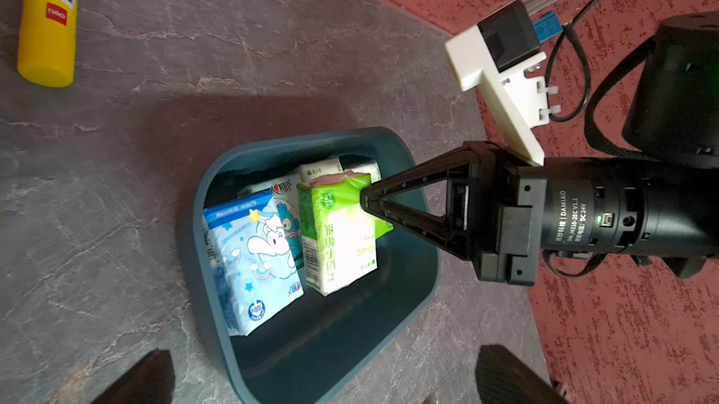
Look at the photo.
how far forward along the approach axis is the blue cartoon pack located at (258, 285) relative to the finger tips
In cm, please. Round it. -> 8
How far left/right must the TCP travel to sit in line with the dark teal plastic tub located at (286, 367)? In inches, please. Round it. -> 1 to the left
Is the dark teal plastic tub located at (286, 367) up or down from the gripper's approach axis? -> down
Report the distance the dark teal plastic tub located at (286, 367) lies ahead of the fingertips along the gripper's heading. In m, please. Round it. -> 0.10
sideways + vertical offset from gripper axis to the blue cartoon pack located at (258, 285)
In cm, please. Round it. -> 4 to the left, 5 down
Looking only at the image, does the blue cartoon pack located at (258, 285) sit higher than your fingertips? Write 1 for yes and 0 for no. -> 1
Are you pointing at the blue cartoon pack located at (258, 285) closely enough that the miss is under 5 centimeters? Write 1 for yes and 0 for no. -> 0
